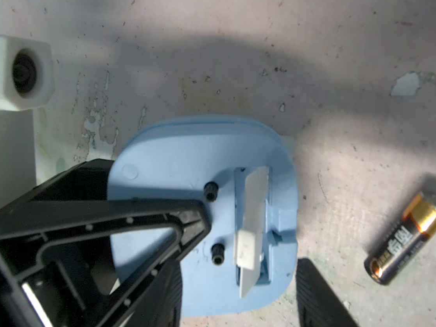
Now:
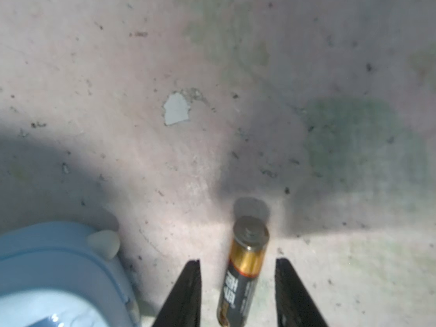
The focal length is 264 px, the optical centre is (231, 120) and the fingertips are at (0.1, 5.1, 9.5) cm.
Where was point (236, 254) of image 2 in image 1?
[421, 211]
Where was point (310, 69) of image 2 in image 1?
out of view
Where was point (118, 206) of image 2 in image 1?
[310, 149]
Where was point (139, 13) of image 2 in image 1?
[412, 9]
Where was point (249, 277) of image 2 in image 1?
[424, 236]
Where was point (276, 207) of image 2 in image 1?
out of view
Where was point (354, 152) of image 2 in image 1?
out of view
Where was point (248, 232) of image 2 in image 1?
[433, 201]
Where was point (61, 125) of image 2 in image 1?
[299, 74]
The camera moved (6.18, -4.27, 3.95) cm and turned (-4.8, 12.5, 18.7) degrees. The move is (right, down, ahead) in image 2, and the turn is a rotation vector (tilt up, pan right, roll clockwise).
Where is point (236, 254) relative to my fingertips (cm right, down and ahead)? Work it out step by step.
Match in image 1: (421, 211)
Lens distortion: small
With the camera's turn undone = (421, 211) rotated by (4.8, -12.5, -18.7) degrees = (356, 130)
Disparity in y = 130 − 254 = -124 px
Pixels from centre = 130 − 120 = 10 px
Depth = (focal length × move down − pixels from centre × move ahead) ÷ disparity = (264 × (-4.27) − 10 × 3.95) ÷ (-124) = (-1127.28 − 39.5) ÷ (-124) = -1166.78 ÷ (-124) = 9.4 cm
Right of the camera ≈ 0.2 cm
Down from the camera ≈ 4.4 cm
Offset = (right, down, depth) − fingertips = (0.2, 4.4, 9.4) − (0.1, 5.1, 9.5) = (0.1, -0.7, -0.1) cm
Would closing now pinch that exact spot? yes
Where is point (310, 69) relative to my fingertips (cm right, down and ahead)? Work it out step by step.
Match in image 1: out of view, so can't triangulate
Depth by eye ≈ 8.0 cm
Right of the camera = (x − centre x) × depth ÷ focal length = (310 − 231) × 8.0 ÷ 264 = 2.4 cm
Down from the camera = (y − centre y) × depth ÷ focal length = (69 − 120) × 8.0 ÷ 264 = -1.5 cm
Offset = (right, down, depth) − fingertips = (2.4, -1.5, 8.0) − (0.1, 5.1, 9.5) = (2.3, -6.6, -1.5) cm
Would closing now pinch that exact spot? no
